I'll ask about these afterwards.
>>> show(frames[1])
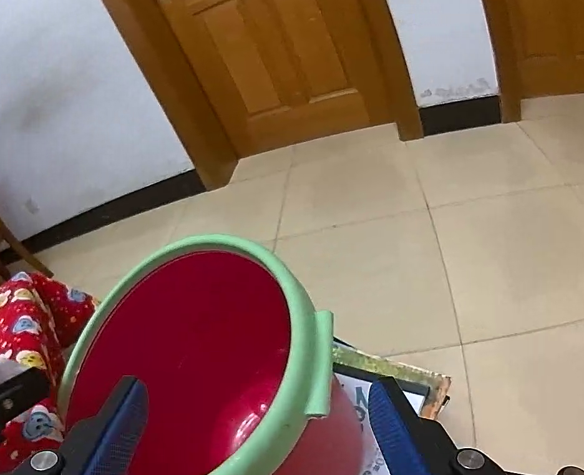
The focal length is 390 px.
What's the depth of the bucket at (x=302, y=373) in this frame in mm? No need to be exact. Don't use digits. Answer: Two hundred fourteen millimetres
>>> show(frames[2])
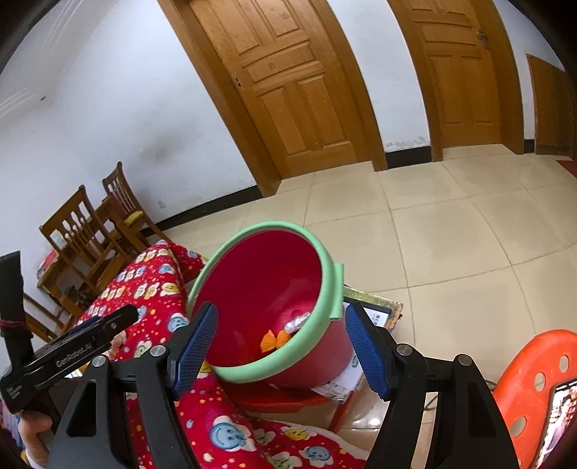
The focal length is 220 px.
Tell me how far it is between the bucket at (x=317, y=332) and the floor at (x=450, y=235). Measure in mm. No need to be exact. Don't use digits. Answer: Nine hundred twenty millimetres
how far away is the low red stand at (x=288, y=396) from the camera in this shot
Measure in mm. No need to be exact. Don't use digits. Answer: Three hundred two millimetres
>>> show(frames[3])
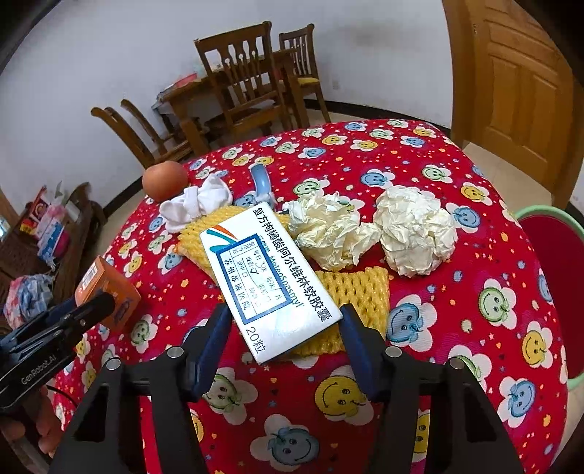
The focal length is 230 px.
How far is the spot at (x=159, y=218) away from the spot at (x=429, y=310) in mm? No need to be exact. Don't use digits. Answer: Three hundred forty millimetres
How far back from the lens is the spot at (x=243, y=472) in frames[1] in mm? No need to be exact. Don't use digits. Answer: One hundred seventy-six millimetres
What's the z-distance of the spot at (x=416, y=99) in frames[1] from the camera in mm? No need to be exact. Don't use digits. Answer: One thousand three hundred eighty-one millimetres
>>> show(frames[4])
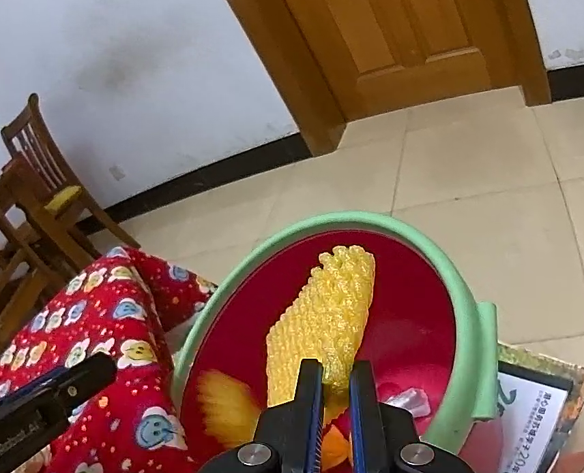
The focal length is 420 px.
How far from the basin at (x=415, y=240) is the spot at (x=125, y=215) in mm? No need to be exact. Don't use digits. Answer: Two thousand three hundred eighty-eight millimetres
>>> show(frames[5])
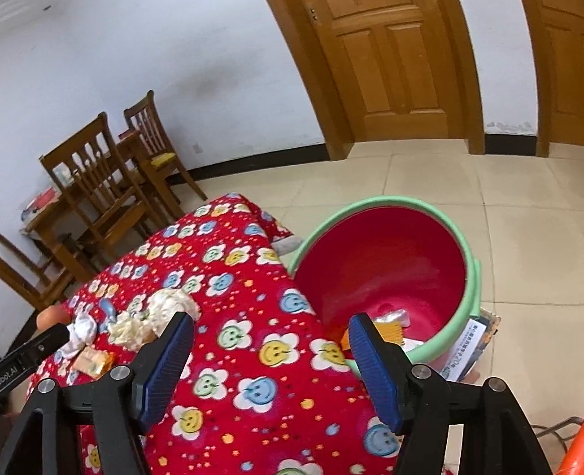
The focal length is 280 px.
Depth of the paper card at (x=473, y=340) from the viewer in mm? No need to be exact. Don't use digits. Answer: Three hundred ninety-six millimetres
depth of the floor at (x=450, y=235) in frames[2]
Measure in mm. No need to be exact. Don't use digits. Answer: Seven hundred eighty-seven millimetres
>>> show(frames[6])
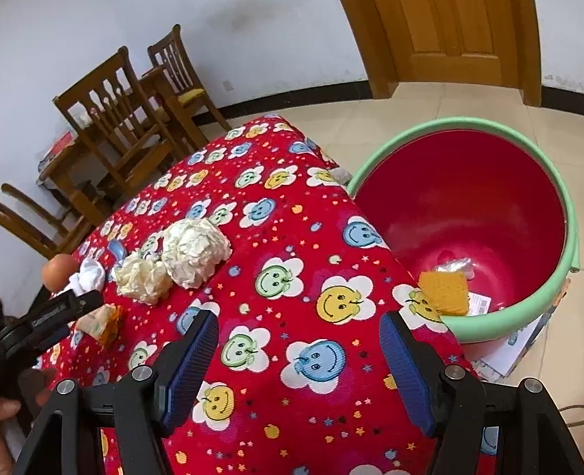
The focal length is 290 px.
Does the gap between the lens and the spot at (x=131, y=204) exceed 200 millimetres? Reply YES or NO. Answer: YES
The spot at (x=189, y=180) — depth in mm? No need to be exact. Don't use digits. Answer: Four hundred two millimetres
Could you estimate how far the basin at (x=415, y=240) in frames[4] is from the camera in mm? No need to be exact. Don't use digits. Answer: Two hundred seventy-one millimetres
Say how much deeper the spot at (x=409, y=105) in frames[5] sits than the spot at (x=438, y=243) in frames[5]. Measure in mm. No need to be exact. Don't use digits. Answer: One thousand one hundred twenty-seven millimetres
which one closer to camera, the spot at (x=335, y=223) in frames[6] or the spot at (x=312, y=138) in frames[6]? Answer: The spot at (x=335, y=223) in frames[6]
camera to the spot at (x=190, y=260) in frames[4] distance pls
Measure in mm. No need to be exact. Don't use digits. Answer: One thousand six hundred forty millimetres
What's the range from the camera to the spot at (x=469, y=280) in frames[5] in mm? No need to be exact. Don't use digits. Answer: Two hundred forty-three millimetres
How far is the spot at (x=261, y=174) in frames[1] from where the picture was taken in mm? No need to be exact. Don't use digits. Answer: One thousand six hundred eighty-three millimetres
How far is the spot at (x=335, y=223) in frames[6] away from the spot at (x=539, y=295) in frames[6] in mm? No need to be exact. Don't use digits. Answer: One hundred sixty-seven millimetres
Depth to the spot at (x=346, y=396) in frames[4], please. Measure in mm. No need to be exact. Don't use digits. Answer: One hundred fifteen millimetres
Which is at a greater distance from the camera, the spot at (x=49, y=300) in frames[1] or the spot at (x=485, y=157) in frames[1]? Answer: The spot at (x=485, y=157) in frames[1]
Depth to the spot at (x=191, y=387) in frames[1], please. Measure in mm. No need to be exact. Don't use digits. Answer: Four hundred eighteen millimetres
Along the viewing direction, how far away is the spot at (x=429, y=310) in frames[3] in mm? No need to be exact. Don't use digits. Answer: One hundred twenty millimetres
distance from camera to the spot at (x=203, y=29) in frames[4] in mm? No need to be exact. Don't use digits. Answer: One thousand four hundred ninety-three millimetres
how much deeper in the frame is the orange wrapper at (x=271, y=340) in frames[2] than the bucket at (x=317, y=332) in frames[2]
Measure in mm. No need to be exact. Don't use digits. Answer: Two hundred forty-five millimetres
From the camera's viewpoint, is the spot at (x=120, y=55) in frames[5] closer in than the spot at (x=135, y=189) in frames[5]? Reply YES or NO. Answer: NO
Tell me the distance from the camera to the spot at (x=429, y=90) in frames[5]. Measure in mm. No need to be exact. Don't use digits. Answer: One thousand three hundred thirty-three millimetres
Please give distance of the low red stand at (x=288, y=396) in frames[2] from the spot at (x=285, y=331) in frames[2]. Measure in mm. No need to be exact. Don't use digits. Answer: One hundred eighty-four millimetres
